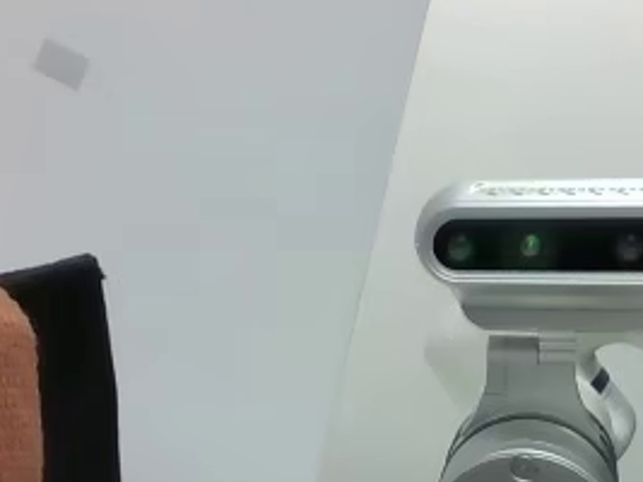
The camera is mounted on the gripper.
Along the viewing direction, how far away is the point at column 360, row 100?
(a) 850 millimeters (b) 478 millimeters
a
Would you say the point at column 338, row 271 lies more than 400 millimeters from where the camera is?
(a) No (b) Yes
b
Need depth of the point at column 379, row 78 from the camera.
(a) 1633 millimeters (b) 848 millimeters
b
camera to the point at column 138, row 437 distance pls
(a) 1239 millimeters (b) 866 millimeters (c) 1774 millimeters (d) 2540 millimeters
b
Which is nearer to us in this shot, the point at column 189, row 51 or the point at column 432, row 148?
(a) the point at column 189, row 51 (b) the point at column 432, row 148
a
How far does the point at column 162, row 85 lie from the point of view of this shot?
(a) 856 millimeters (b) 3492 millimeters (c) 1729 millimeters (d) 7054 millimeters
a
